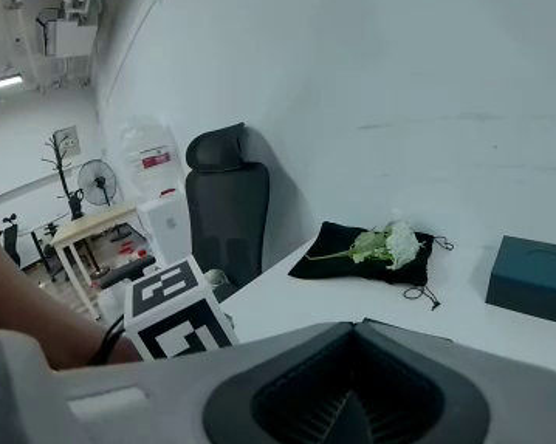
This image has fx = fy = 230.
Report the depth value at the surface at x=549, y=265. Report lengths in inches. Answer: about 8.3 in
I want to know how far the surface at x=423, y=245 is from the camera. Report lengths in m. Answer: about 0.465 m
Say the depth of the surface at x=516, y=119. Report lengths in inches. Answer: about 10.5 in
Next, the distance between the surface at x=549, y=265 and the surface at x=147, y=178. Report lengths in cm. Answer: about 173.9 cm
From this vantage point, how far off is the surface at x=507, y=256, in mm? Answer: about 275 mm
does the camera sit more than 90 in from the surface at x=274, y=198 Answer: no
